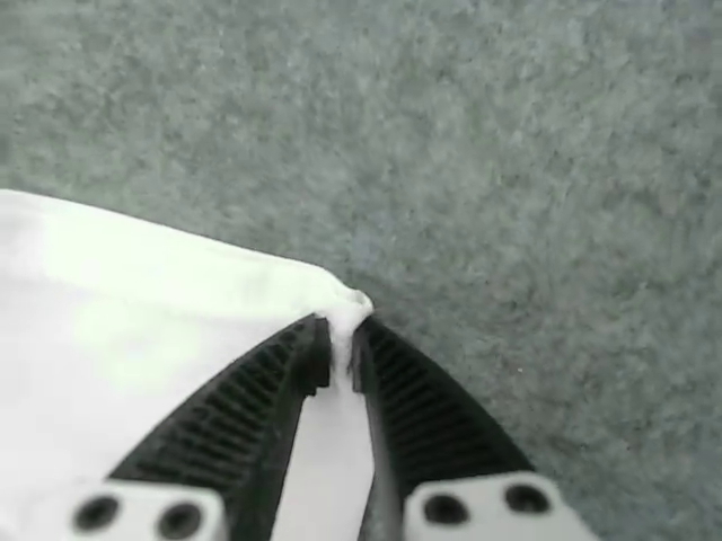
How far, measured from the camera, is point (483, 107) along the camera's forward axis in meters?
0.113

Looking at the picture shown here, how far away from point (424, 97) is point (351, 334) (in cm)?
5.6

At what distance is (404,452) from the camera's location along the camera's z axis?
87 mm

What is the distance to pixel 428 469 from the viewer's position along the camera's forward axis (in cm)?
8.4

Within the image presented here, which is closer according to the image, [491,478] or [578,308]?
[491,478]

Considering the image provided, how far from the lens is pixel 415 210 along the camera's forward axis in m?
0.117

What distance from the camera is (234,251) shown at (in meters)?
0.118

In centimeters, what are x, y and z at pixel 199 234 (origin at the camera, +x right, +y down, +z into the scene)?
(-3.6, -0.7, 11.8)

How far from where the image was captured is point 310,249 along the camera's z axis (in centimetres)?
11.8

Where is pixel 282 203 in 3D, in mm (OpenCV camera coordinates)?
(-16, -14, 117)

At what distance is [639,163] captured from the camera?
115 millimetres

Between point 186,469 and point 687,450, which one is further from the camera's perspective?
point 687,450

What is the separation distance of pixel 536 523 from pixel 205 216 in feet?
0.290

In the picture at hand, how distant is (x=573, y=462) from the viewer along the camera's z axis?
12.7cm

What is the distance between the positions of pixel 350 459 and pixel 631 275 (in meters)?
0.080

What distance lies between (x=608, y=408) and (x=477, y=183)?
6.4cm

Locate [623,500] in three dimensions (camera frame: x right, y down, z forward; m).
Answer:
(0.068, 0.059, 0.129)

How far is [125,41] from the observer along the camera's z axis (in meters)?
0.111

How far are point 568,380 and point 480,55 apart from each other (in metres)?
0.078

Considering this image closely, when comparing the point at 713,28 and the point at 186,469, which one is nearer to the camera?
the point at 186,469

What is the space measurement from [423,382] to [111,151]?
0.278 feet
